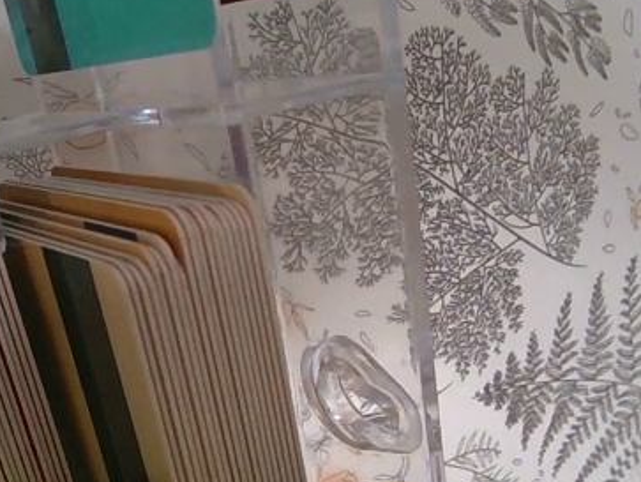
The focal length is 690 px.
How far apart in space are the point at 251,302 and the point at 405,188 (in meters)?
0.14

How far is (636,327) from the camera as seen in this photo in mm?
296

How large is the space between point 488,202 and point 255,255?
17.0 cm

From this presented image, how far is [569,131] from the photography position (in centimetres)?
25.0

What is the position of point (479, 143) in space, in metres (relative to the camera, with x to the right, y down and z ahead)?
(0.050, -0.031, 0.228)

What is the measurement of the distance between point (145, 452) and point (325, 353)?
13.5 cm

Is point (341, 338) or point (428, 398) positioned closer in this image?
point (341, 338)

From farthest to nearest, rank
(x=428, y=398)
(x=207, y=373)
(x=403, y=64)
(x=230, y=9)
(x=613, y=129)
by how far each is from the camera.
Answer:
(x=613, y=129) > (x=428, y=398) > (x=403, y=64) > (x=230, y=9) > (x=207, y=373)

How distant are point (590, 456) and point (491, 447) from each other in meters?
0.06

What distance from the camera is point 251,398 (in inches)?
3.10

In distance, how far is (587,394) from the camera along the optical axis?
28.6 centimetres

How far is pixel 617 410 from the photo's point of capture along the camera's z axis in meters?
0.30

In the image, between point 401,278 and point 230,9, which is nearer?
point 230,9

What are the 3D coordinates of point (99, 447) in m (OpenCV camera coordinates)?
(-0.028, 0.027, 0.086)

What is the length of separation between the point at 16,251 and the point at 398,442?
17.5cm

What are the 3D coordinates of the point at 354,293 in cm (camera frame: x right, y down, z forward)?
(1.0, 1.6, 21.1)

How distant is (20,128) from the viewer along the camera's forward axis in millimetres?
149

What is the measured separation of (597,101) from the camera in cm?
25.5

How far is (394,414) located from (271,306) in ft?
0.53

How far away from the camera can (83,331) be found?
78mm

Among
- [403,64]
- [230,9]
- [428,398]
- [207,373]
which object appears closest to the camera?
[207,373]

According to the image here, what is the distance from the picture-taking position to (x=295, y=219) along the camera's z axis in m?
0.20

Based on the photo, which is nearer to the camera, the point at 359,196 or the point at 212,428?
the point at 212,428
